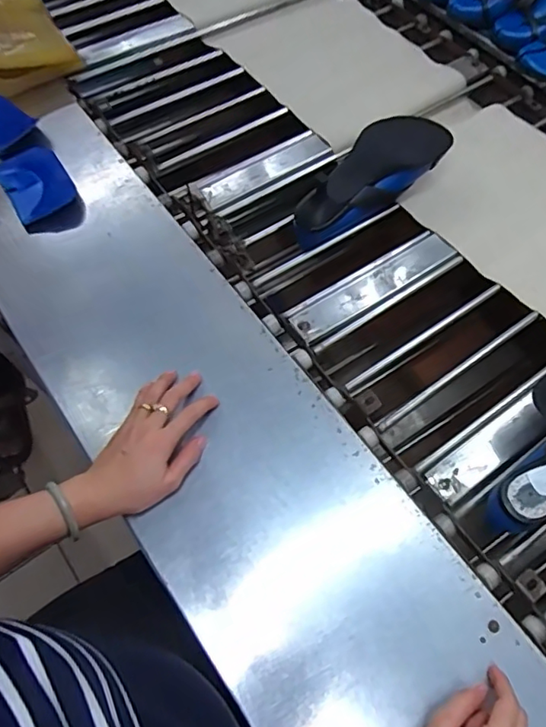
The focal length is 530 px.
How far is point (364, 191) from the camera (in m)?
0.713
